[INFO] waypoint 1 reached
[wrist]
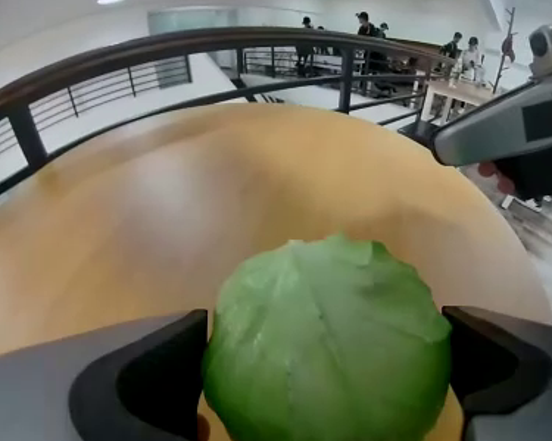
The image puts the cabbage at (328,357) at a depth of 2.6 in.
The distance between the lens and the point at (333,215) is 9.8 in.
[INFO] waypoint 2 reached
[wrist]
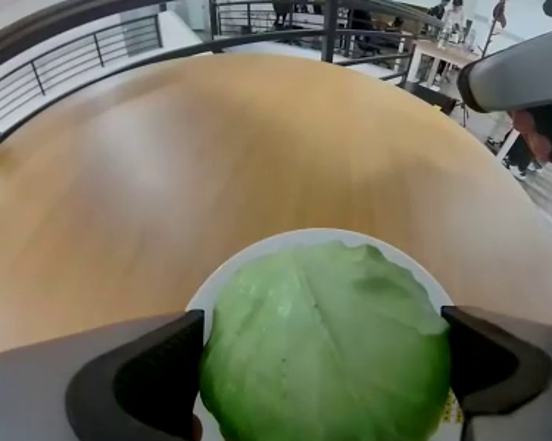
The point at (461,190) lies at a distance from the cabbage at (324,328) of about 7.8 in.
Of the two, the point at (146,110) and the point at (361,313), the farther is the point at (146,110).
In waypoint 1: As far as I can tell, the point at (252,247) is 8.9 in from the camera.
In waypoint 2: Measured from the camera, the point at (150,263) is 5.6 in away.
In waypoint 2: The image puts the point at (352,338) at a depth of 2.6 in.
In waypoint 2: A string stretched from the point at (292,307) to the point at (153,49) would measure 247.5 in.
